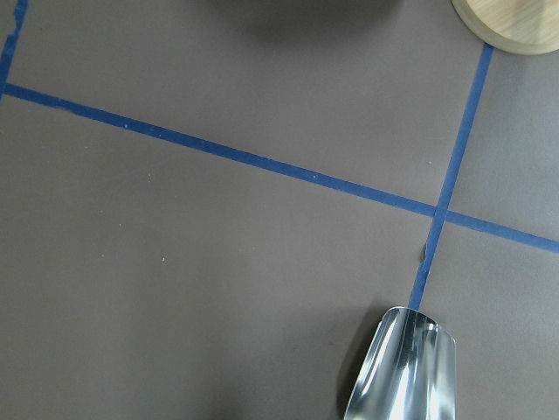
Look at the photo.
<question>How far apart, point to point, are the surface at (411, 348) and the surface at (182, 207)?</question>
<answer>23.3 cm</answer>
<question>What depth would a depth sensor at the camera report for the surface at (182, 207)?</question>
<answer>35.3 cm</answer>
<question>What distance separates the surface at (34, 181) from the camera?</question>
<answer>34.6 cm</answer>
<question>What's the range from the camera to the surface at (243, 318)?</question>
<answer>35.7 cm</answer>
<question>Estimate depth: the surface at (352, 278).</question>
<answer>36.1 cm</answer>
<question>How far away does the surface at (208, 79) sit from the point where this was shot?</question>
<answer>35.3 cm</answer>
